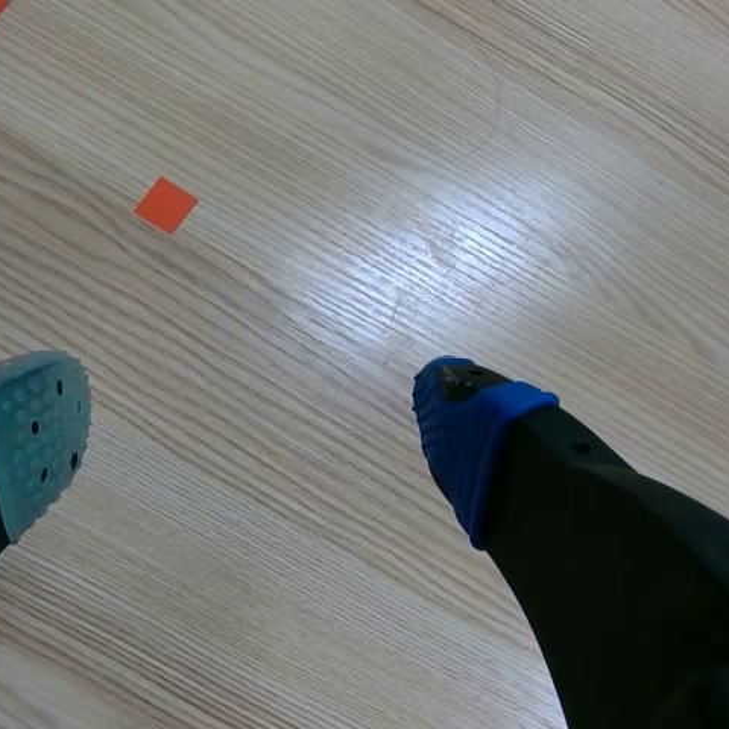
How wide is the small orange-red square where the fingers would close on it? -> To fit around the small orange-red square, the fingers should spread 1.9 centimetres.
